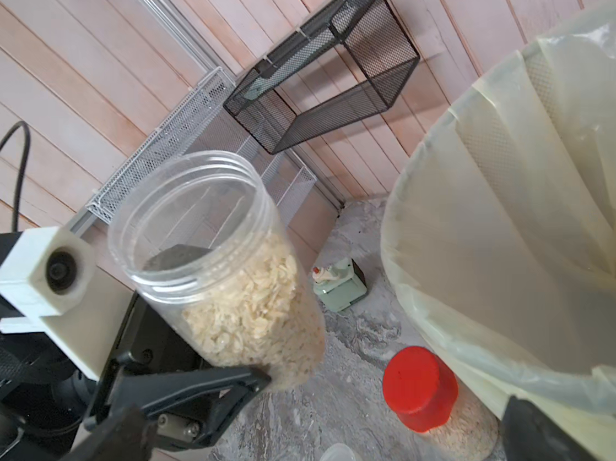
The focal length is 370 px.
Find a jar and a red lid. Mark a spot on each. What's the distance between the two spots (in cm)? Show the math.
Jar: at (257, 294), depth ~ 16.3 cm
Red lid: at (419, 378), depth ~ 35.7 cm
Offset in the image plane ~ 16.6 cm
Depth offset = 35.7 - 16.3 = 19.4 cm
Straight-line distance = sqrt(offset in the image plane**2 + depth offset**2) = sqrt(16.6**2 + 19.4**2) = 25.5 cm
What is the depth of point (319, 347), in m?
0.206
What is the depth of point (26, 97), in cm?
62.5
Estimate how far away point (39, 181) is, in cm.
62.8
